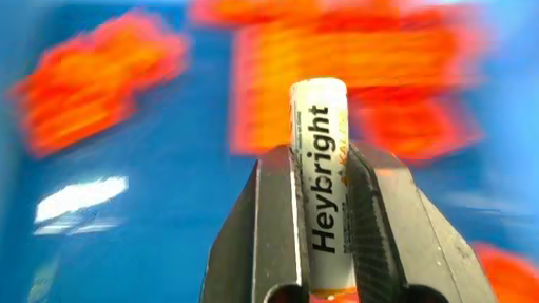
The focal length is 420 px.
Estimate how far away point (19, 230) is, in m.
0.146
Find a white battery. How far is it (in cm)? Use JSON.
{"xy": [319, 99], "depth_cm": 9.5}
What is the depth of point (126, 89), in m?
0.173
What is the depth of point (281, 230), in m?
0.065
